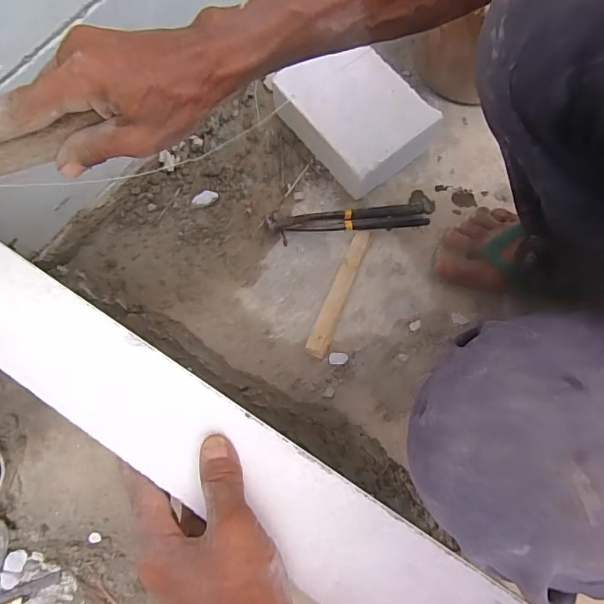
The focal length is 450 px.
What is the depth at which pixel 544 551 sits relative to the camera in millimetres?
170

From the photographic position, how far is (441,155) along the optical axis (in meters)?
0.667

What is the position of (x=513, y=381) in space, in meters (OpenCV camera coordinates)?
(0.085, 0.032, 0.180)

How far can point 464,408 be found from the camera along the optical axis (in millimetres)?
190

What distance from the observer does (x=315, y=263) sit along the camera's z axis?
0.604 m

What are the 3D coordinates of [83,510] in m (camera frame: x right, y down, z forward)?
(-0.251, 0.240, 0.515)

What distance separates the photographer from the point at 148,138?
0.306 metres

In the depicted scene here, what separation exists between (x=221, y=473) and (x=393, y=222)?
434 millimetres

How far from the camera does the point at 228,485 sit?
290 millimetres

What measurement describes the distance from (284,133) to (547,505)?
61.6 cm

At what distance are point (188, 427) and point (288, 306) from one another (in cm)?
28.4

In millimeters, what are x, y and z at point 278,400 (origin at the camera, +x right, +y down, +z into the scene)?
(-27, 114, 517)

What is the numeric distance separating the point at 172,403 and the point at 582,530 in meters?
0.257

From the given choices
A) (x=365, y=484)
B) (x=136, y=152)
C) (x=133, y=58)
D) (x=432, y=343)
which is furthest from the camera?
(x=432, y=343)

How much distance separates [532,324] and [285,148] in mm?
536

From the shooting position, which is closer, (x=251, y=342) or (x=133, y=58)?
(x=133, y=58)

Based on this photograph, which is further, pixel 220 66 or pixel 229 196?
pixel 229 196

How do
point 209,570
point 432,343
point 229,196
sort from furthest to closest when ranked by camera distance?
point 229,196, point 432,343, point 209,570

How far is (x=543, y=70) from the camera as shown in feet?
0.756

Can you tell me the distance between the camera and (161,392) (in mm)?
329

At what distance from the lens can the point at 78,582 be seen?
48.5cm

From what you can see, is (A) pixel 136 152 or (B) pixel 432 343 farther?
(B) pixel 432 343

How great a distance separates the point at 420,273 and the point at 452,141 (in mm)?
224
